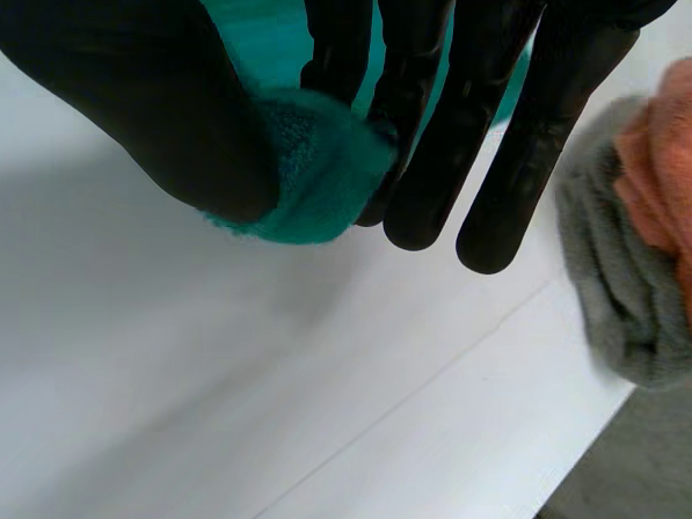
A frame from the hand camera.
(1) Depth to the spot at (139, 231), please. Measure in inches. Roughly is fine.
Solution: Approx. 7 inches
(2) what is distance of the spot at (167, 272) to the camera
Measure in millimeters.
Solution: Approx. 194 millimeters
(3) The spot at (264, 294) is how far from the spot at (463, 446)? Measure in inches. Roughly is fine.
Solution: Approx. 6 inches
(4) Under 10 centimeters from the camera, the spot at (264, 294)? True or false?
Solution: False
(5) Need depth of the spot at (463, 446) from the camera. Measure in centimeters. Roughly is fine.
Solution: Approx. 27 centimeters
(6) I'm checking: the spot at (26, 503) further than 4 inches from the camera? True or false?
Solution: True
